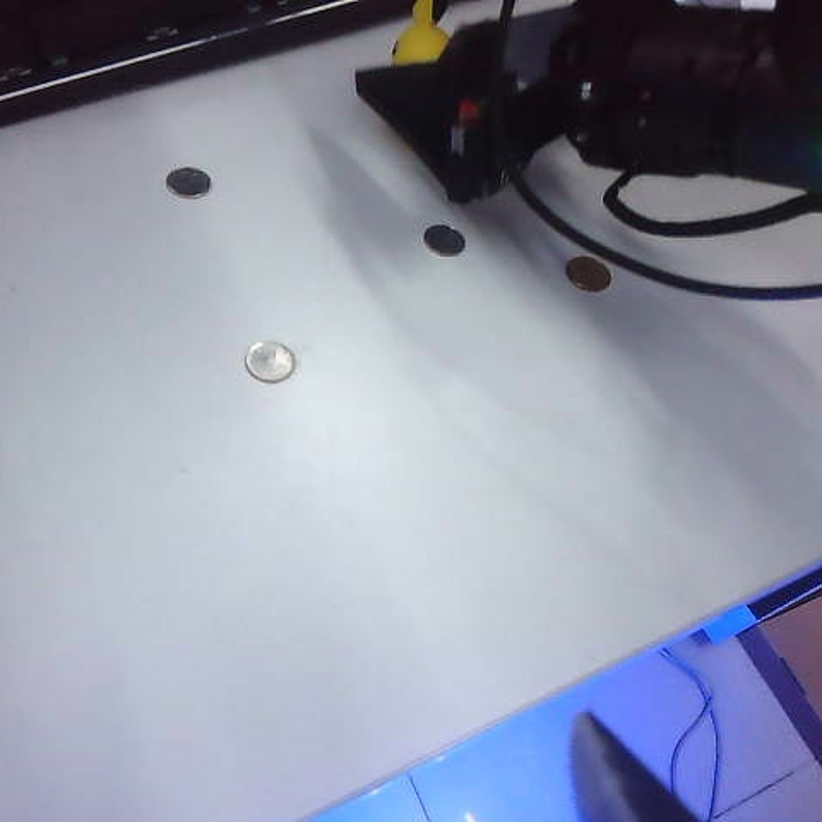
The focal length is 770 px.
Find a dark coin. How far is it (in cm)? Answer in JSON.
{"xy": [444, 240], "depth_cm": 34.2}
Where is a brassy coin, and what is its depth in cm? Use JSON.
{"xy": [588, 274], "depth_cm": 34.4}
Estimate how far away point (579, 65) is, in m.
0.292
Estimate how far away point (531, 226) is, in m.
0.356
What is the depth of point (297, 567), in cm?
25.2
